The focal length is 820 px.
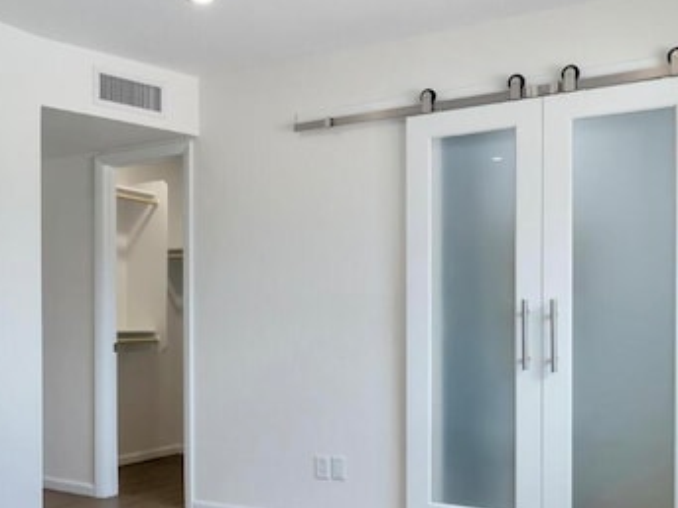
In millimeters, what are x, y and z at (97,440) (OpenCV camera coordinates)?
(-1545, 1193, 5073)

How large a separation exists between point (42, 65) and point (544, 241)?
2554mm

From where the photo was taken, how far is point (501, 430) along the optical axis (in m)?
3.93

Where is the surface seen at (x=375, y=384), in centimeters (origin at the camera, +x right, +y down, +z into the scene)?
(18, 68, 425)

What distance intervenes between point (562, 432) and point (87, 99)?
9.38 feet

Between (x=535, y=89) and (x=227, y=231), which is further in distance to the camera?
(x=227, y=231)

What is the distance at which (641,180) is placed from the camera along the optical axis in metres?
3.72

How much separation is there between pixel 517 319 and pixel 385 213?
34.4 inches

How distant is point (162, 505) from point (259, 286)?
1532 mm

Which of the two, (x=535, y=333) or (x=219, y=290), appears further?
(x=219, y=290)

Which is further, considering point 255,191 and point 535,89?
point 255,191

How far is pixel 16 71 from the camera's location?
12.8 feet

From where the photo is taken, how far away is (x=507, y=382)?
3.92m

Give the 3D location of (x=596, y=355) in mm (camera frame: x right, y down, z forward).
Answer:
(1117, 452, 3750)

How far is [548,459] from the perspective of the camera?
12.3 feet

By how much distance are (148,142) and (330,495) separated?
92.9 inches

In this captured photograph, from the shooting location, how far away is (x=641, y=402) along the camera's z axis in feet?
12.0

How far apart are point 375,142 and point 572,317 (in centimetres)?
133

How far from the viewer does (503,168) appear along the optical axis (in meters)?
4.00

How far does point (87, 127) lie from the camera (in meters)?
4.54

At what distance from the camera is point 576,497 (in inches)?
146
